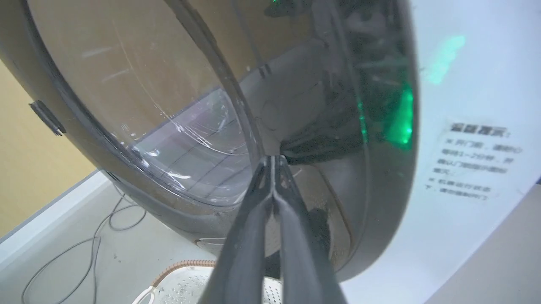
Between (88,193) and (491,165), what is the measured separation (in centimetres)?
124.9

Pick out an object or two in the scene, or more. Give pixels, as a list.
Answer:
- washing machine door (140,84)

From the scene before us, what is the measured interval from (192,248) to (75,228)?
1.817 ft

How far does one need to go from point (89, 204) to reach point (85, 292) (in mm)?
417

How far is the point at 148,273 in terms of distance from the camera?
1.901 ft

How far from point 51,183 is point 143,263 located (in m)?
0.57

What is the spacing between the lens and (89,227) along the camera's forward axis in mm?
762

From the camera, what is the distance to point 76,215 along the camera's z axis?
82.4 cm

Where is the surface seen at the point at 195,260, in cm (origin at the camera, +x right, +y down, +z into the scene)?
(-15.4, 22.8, 42.3)

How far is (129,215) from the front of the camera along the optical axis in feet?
2.51

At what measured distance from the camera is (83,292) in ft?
1.87

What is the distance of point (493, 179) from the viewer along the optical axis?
0.09 meters

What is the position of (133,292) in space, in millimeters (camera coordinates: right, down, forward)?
(-378, 390, 548)

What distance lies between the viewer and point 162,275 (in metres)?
0.41

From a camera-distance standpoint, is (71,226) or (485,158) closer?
(485,158)

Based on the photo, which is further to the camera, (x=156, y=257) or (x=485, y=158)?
(x=156, y=257)

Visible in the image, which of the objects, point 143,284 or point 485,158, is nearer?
point 485,158

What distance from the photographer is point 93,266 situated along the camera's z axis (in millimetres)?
633
